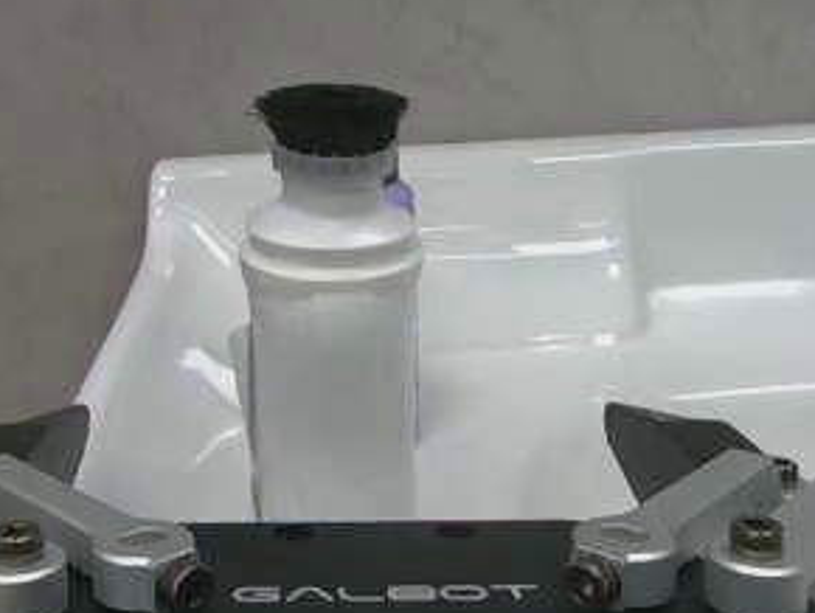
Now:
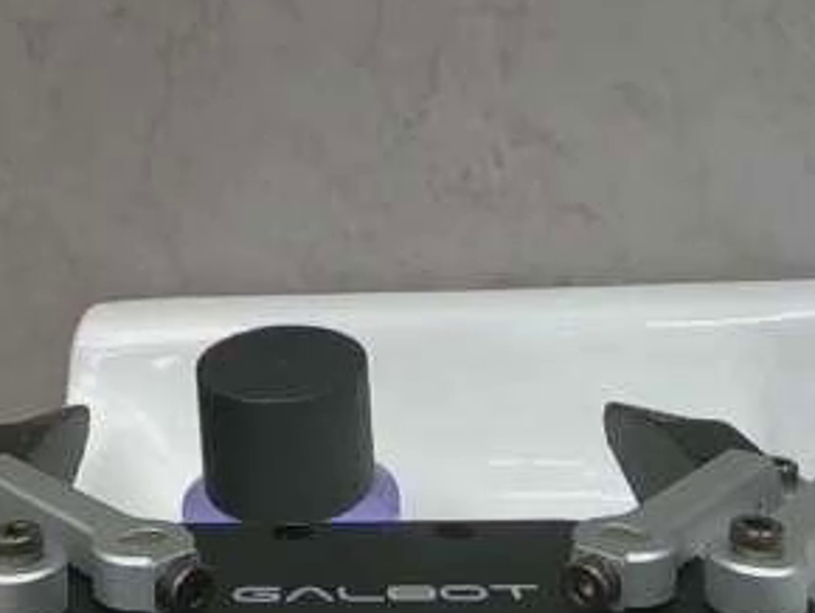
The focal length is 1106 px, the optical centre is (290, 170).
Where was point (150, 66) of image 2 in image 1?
out of view
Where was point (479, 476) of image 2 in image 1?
[441, 263]
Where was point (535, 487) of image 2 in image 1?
[479, 268]
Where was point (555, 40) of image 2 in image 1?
out of view
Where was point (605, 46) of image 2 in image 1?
out of view
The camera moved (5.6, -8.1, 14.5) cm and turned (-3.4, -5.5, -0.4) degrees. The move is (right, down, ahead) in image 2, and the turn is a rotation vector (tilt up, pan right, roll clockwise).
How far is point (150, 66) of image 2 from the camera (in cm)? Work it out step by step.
Same point in image 1: out of view, so can't triangulate
Depth by eye ~ 35.4 cm
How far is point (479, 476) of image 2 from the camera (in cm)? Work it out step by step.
Same point in image 1: (441, 263)
Lens distortion: small
Corrected for the turn = (441, 263) rotated by (3.4, 5.5, 0.4) degrees = (550, 200)
Shift in y = 200 - 476 = -276 px
Pixels from centre = 200 - 170 = 30 px
Depth = (focal length * move down - pixels from centre * move ahead) / shift = (1106 * (-8.1) - 30 * 14.5) / (-276) = (-8958.6 - 435) / (-276) = -9393.6 / (-276) = 34.0 cm
